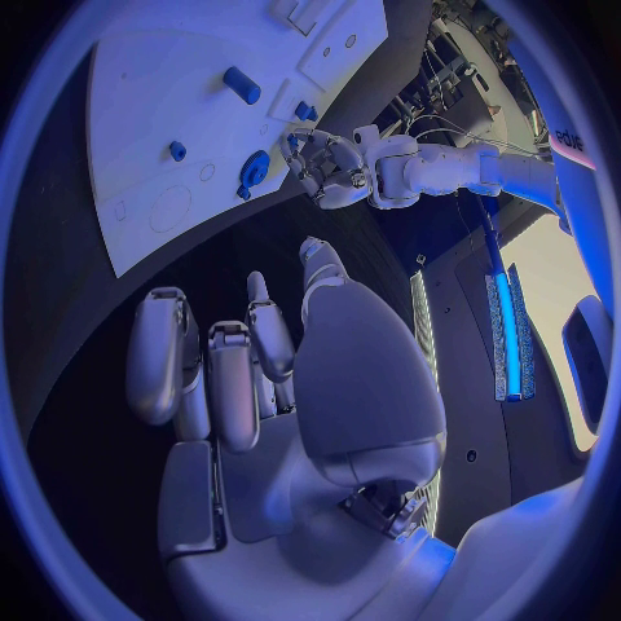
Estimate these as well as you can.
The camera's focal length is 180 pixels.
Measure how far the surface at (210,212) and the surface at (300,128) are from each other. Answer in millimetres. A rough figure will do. around 193 mm
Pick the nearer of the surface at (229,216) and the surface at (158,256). the surface at (158,256)
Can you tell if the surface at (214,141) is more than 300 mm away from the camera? no
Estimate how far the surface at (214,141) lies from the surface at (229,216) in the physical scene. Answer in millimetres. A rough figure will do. around 198 mm
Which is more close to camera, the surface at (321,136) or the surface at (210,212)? the surface at (321,136)
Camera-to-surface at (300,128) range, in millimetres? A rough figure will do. around 234 mm
